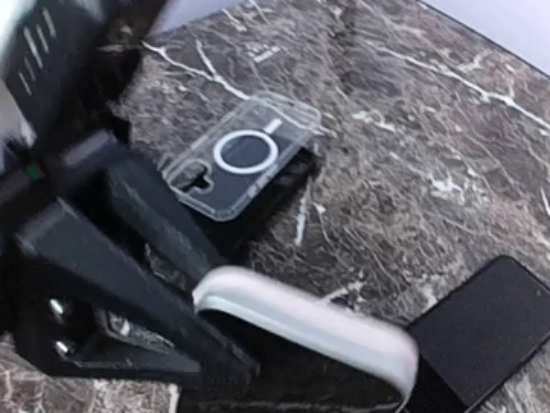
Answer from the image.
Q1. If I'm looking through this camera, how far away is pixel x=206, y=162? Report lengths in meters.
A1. 0.448

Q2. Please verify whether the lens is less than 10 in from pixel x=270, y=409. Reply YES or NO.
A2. YES

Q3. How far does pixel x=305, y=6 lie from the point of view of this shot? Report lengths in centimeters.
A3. 65.9

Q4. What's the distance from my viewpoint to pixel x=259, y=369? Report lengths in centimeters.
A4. 15.4

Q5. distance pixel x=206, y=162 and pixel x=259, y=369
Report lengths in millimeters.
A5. 311

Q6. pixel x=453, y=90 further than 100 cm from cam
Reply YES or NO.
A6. NO

